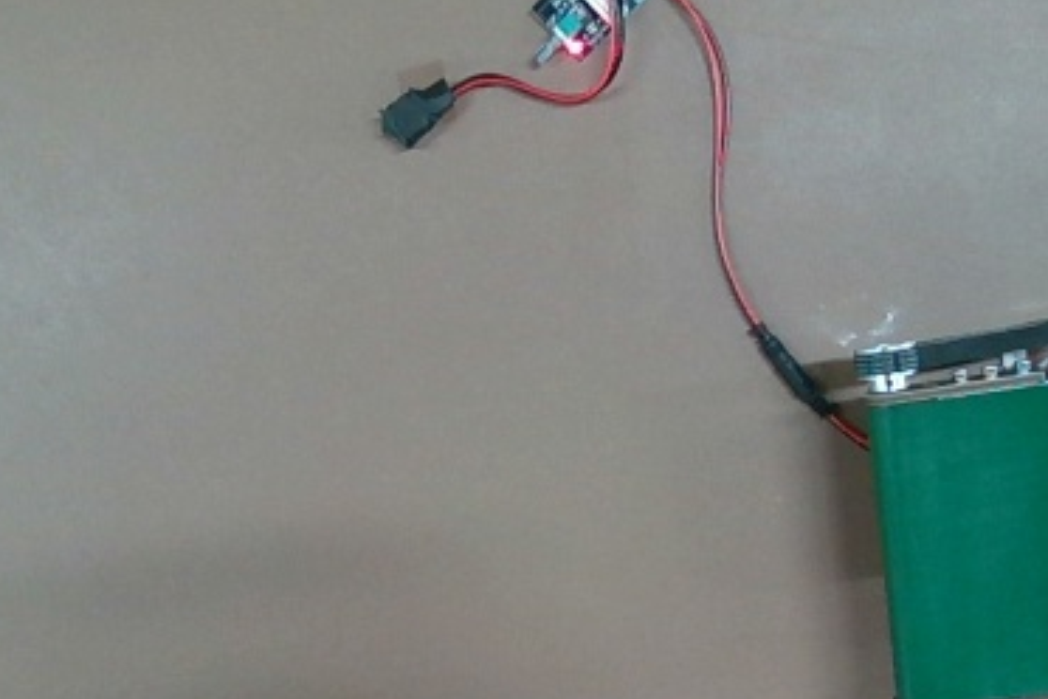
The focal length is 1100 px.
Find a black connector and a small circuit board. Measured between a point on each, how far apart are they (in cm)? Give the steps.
Black connector: pixel (421, 108), depth ≈ 53.7 cm
Small circuit board: pixel (576, 4), depth ≈ 53.0 cm
Offset in the image plane ≈ 9.1 cm
Depth offset = 53.7 − 53.0 = 0.7 cm
Total distance = √(offset in the image plane² + depth offset²) = √(9.1² + 0.7²) = 9.1 cm
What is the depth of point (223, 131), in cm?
55.4
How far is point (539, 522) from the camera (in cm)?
58.4
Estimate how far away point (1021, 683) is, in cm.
51.6
